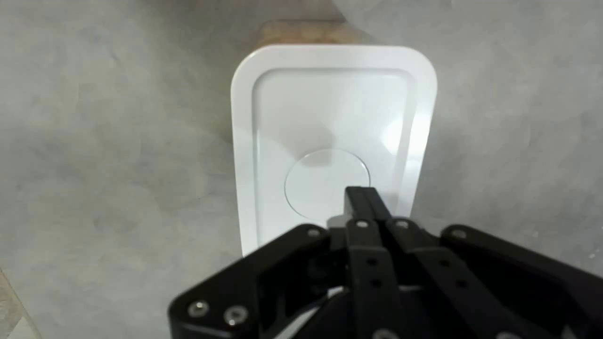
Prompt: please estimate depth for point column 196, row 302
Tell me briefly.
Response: About 8.7 cm.

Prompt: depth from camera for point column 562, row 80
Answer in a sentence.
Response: The depth is 34.9 cm.

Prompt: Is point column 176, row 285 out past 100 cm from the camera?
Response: no

